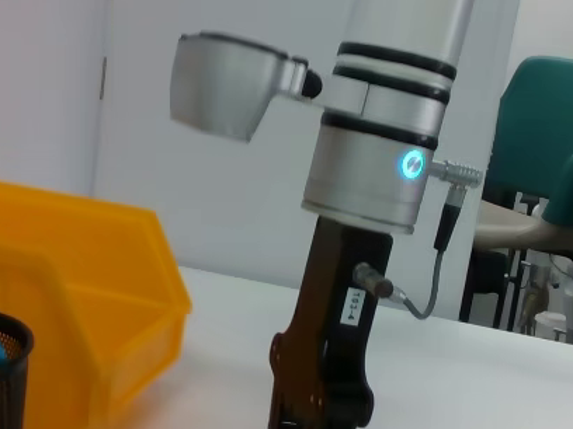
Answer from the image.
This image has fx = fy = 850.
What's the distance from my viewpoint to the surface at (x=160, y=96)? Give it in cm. approx. 88.9 centimetres
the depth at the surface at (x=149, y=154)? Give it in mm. approx. 905 millimetres
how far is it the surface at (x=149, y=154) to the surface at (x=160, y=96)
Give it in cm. approx. 6.4 centimetres
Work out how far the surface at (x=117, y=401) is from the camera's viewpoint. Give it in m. approx. 0.484 metres
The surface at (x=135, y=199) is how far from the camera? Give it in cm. approx. 91.8 centimetres
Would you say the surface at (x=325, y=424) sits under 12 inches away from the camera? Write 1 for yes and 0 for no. 0
